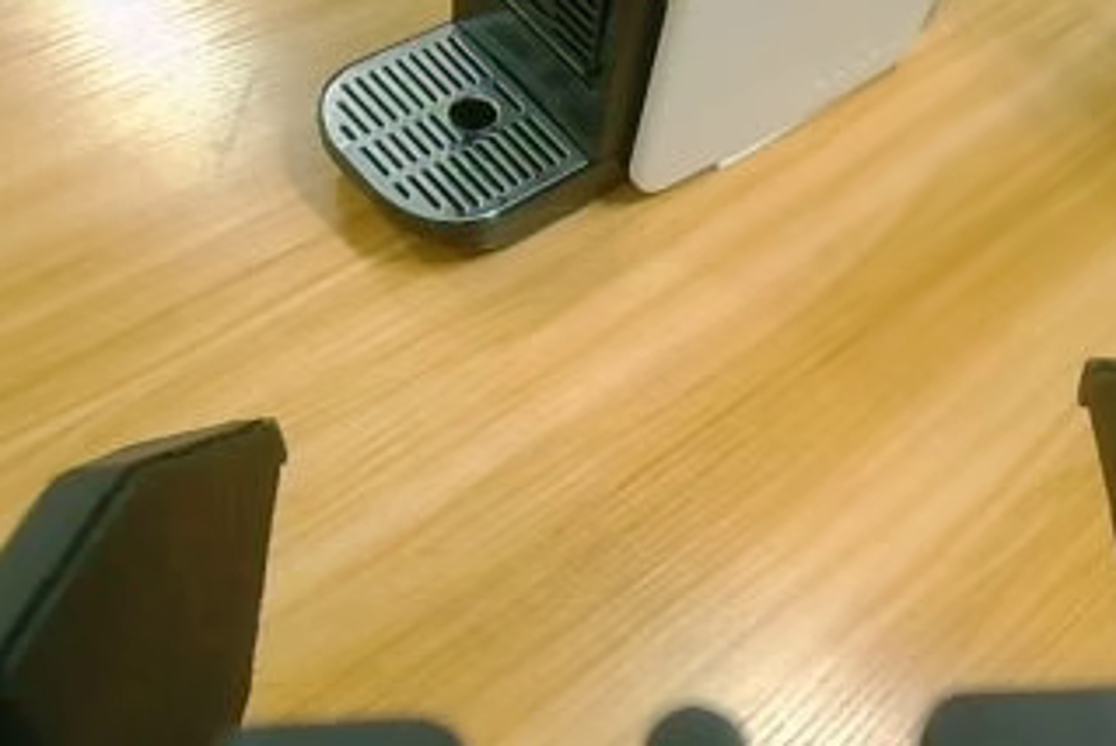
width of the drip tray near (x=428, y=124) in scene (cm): 9
